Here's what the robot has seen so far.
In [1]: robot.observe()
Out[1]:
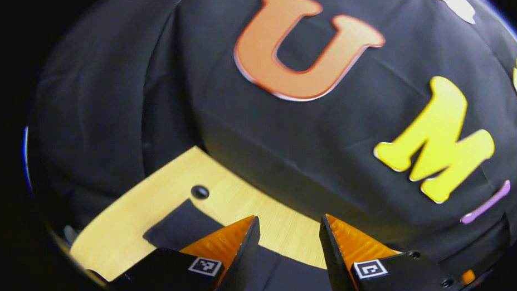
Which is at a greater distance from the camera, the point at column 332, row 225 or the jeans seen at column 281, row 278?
the jeans seen at column 281, row 278

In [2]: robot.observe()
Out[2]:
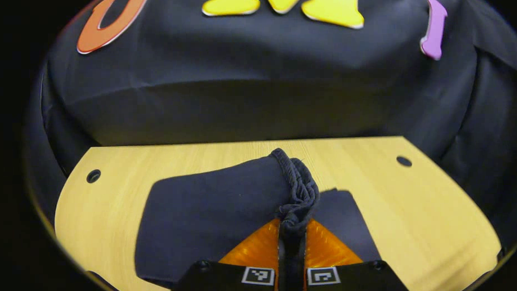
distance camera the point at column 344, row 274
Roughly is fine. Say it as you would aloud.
six centimetres

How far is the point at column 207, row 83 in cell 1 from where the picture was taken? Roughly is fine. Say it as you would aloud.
forty-eight centimetres

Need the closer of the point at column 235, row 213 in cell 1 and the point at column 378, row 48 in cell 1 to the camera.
the point at column 378, row 48 in cell 1

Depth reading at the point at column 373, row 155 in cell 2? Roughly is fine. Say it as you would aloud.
thirty-eight centimetres

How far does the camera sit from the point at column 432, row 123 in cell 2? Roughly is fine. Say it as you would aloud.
forty-three centimetres

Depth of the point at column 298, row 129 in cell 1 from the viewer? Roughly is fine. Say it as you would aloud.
forty-three centimetres

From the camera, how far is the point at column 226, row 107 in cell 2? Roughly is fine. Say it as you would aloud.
thirty-nine centimetres

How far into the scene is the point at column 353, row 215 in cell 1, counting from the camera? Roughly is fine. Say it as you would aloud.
forty-seven centimetres

